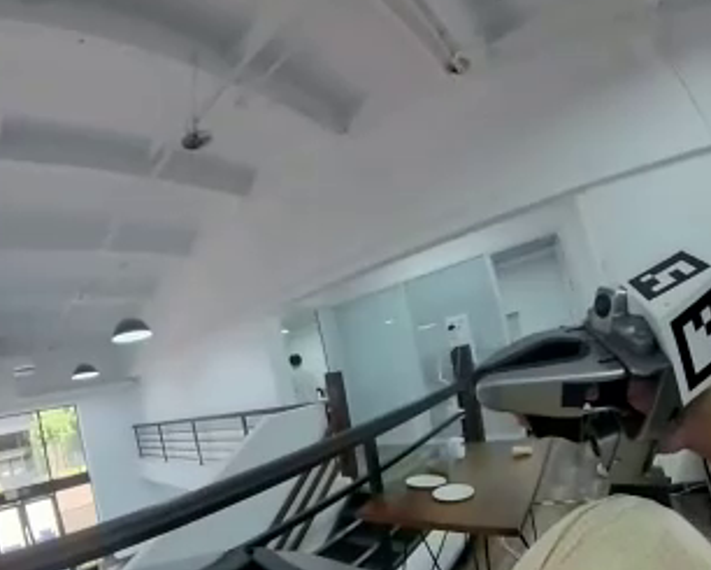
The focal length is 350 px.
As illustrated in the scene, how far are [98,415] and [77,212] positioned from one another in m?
4.707

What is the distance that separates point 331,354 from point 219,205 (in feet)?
9.547

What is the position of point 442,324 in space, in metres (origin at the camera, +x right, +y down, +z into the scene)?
(1.242, 0.531, 5.149)

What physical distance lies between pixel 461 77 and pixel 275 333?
3.572 metres

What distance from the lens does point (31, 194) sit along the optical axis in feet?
9.253

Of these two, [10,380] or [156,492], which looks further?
[156,492]

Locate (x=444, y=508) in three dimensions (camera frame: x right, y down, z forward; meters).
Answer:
(0.380, 0.799, 1.175)

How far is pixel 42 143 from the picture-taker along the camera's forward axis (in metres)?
2.420

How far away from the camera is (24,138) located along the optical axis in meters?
2.275

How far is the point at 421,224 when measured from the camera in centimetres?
331.7

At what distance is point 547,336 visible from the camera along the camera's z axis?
0.293 m

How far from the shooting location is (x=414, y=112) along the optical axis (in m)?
3.360

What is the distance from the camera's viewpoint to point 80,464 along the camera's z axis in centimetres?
530.9

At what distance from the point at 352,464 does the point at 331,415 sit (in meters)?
0.594

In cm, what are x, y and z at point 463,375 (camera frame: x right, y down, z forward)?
(93.9, 73.3, 300.6)

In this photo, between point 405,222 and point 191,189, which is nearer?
point 405,222

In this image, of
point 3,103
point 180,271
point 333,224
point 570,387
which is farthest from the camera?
point 180,271

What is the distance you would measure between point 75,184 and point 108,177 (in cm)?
37.6

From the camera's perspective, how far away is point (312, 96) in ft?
10.576

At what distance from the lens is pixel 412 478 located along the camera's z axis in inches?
59.15

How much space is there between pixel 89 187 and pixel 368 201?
9.864 ft

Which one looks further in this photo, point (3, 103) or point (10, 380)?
point (10, 380)

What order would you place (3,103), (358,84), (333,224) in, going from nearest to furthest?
1. (3,103)
2. (358,84)
3. (333,224)
